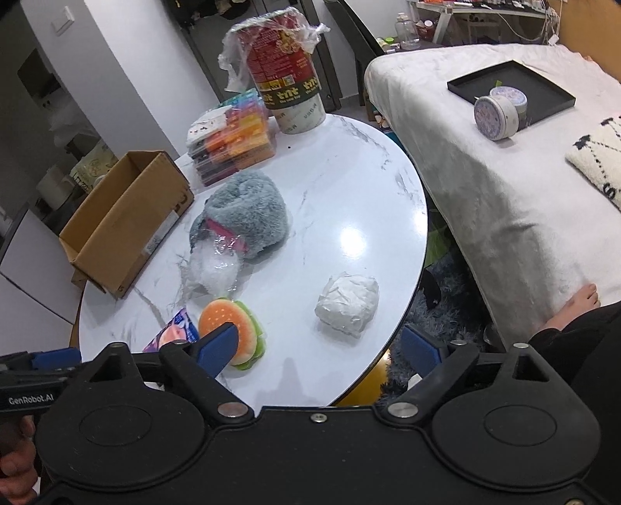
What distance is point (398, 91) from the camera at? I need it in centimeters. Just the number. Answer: 99.7
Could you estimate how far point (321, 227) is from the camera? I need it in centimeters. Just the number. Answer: 31.5
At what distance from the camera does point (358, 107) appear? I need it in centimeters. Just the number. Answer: 183.0
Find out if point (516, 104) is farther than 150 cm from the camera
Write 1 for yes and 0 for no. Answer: 0
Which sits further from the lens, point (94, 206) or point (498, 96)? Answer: point (498, 96)
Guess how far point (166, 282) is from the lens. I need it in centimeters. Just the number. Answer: 33.9
